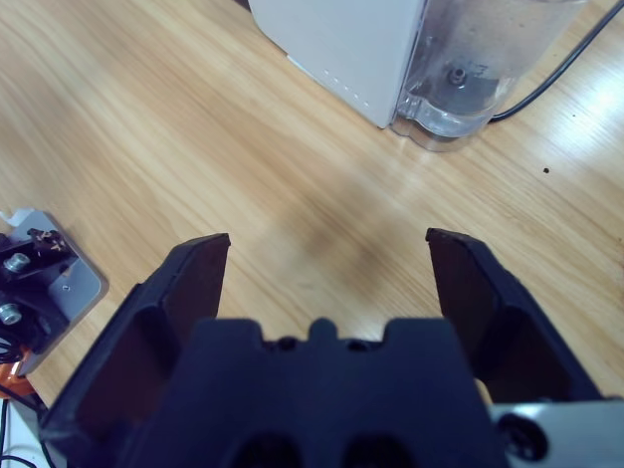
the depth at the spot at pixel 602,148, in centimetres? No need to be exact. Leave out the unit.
26
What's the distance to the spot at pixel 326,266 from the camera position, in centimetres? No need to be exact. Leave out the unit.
25
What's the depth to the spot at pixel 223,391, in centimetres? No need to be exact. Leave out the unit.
5
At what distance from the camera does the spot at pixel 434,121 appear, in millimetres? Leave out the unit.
237
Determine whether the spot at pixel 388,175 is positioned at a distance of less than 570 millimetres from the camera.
yes
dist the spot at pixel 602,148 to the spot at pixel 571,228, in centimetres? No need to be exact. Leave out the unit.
8
